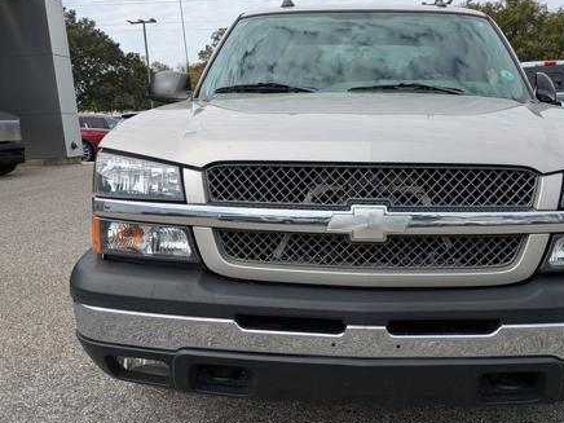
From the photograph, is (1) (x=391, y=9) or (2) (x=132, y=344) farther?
(1) (x=391, y=9)

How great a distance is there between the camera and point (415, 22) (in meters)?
3.24

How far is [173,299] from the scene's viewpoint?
184cm

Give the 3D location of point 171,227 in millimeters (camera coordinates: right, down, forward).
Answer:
(-353, 51, 1944)

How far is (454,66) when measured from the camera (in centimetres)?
299

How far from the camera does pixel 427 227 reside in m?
1.79

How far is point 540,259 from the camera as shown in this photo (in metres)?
1.80

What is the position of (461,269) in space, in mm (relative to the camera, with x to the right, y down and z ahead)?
(558, 181, 1806)

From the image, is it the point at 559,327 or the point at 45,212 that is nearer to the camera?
the point at 559,327

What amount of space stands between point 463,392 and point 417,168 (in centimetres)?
70

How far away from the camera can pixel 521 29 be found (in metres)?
38.8

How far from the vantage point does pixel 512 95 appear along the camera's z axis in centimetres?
282

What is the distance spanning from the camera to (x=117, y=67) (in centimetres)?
5610

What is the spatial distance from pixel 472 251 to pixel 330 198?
479 millimetres

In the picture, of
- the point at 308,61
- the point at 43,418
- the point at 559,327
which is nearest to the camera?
the point at 559,327

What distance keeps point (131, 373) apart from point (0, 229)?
17.5 feet

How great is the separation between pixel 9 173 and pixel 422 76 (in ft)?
40.2

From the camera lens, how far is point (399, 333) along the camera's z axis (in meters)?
1.76

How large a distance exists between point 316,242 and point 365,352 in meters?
0.37

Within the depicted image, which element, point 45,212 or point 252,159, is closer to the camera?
point 252,159

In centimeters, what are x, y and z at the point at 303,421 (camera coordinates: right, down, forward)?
(9, 85, 238)

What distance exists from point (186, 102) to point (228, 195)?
109cm

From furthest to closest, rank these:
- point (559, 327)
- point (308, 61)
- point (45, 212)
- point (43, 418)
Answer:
point (45, 212) > point (308, 61) > point (43, 418) > point (559, 327)
